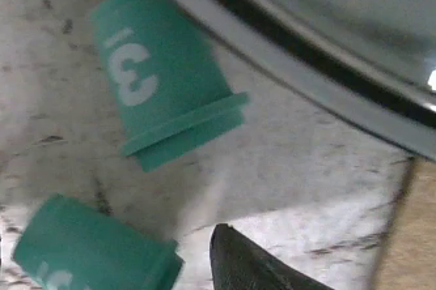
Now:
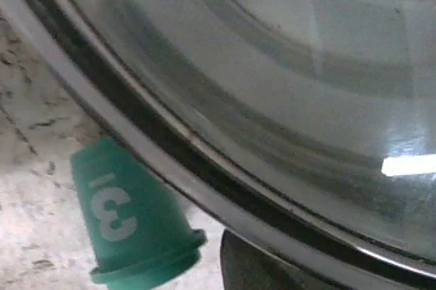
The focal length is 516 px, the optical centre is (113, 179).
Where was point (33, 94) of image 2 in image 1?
out of view
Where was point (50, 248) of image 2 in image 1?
[61, 120]
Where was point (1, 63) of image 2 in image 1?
out of view
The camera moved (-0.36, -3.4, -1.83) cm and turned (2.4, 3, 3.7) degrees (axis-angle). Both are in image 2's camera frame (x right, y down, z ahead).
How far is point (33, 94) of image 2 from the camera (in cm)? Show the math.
Match in image 1: out of view, so can't triangulate
Depth ≈ 16.7 cm
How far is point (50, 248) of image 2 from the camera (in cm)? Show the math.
Match in image 1: (61, 120)
Lens distortion: small
Corrected for the turn = (61, 120) rotated by (-2.4, -3, -3.7) degrees = (31, 146)
Parallax in y = 146 - 248 = -102 px
Pixels from centre = 146 - 179 = -33 px
Depth = (focal length · move down - pixels from centre · move ahead) / parallax = (516 · (-3.4) - (-33) · (-1.83)) / (-102) = (-1754.4 - 60.39) / (-102) = -1814.79 / (-102) = 17.8 cm
